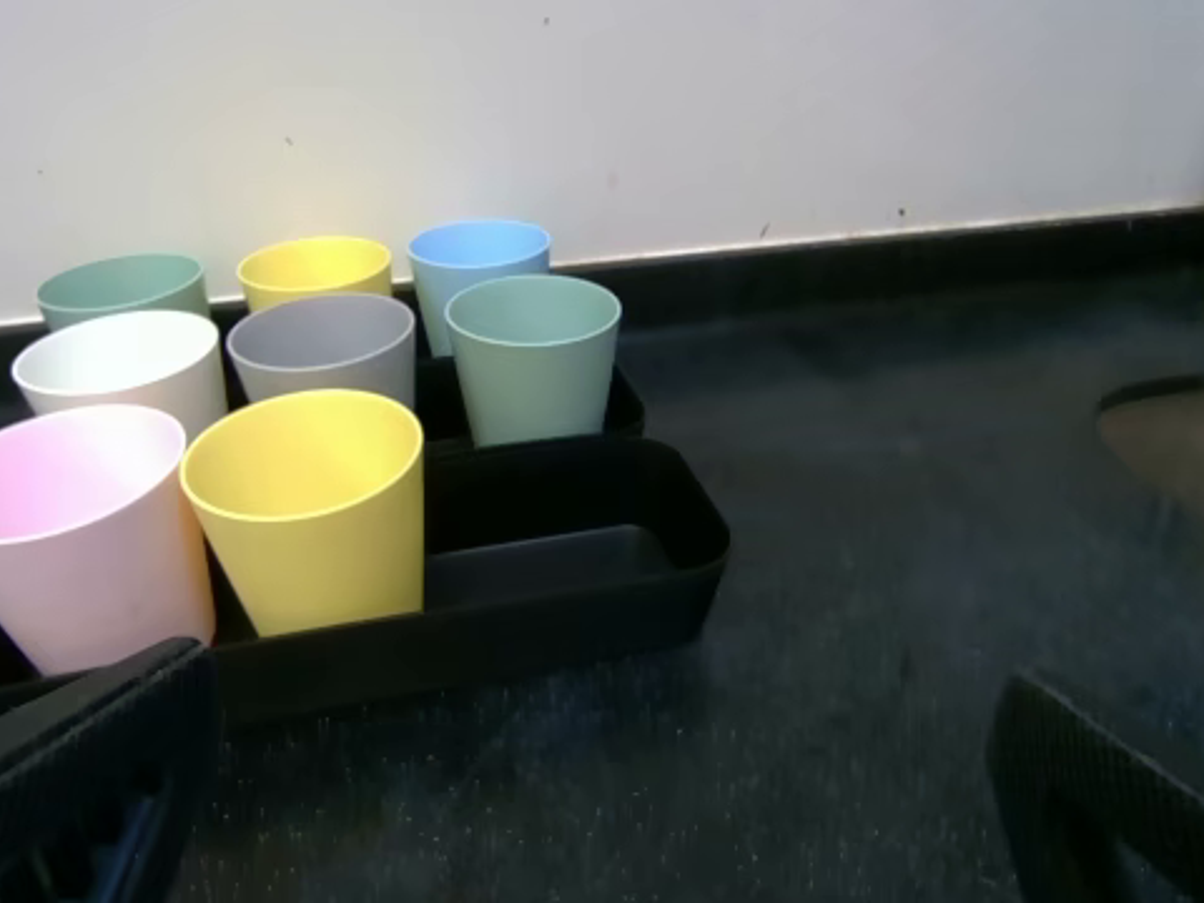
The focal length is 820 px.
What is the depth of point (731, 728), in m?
0.266
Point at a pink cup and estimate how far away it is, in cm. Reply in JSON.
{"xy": [91, 575], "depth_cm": 23.1}
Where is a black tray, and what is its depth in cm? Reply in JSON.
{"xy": [575, 535], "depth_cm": 34.8}
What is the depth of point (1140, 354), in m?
0.491
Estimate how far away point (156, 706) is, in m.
0.094
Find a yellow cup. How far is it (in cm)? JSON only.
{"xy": [304, 467], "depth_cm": 28.5}
